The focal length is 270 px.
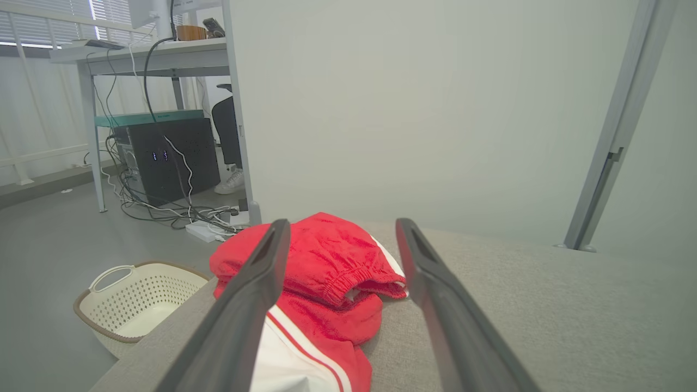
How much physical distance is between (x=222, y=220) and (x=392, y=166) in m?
0.835

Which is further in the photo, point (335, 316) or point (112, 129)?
point (112, 129)

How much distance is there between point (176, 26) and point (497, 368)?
4.042 ft

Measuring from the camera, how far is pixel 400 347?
24.8 centimetres

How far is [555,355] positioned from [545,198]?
559 mm

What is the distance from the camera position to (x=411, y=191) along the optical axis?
755 mm

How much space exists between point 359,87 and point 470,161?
0.352 meters

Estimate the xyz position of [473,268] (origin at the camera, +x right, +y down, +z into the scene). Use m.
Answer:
(0.176, 0.085, 0.369)

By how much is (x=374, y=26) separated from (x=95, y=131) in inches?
52.25

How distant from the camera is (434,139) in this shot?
69.5 cm

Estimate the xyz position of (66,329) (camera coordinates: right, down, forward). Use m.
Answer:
(-0.747, 0.324, 0.661)

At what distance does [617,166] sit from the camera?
1.992ft

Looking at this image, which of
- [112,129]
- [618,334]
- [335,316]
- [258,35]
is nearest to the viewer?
[335,316]

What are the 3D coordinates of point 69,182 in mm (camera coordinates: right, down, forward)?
(-1791, -160, 1632)

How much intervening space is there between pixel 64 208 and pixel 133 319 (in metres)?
1.224

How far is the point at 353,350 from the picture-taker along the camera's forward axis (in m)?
0.210

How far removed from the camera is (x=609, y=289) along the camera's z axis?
1.051ft

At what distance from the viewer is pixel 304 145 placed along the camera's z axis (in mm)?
798

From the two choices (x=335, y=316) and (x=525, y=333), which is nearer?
(x=335, y=316)

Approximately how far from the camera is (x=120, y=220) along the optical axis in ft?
4.061

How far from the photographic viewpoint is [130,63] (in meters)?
0.907

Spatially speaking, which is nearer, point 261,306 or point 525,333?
point 261,306

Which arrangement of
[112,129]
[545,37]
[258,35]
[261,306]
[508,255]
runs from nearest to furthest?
[261,306] < [508,255] < [545,37] < [258,35] < [112,129]
